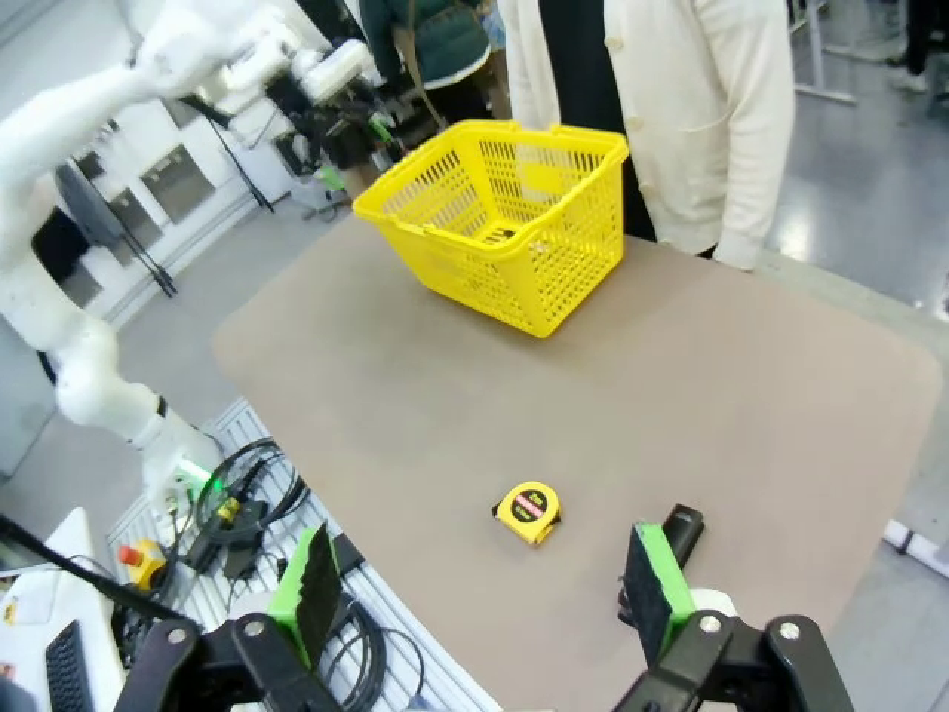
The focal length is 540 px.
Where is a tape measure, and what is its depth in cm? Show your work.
Pixel: (528, 511)
Edge pixels: (514, 530), (548, 487)
Size in pixels = sqrt((548 - 514)^2 + (530 - 487)^2) = 55 px
Real size ≈ 5.7 cm
Depth = focal length * real size / size in pixels = 540 * 5.7 / 55 = 56.0 cm
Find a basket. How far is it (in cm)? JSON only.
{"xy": [501, 214], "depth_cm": 91.3}
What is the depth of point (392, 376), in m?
0.778
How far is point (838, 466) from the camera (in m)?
0.451
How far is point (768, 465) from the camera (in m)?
0.486
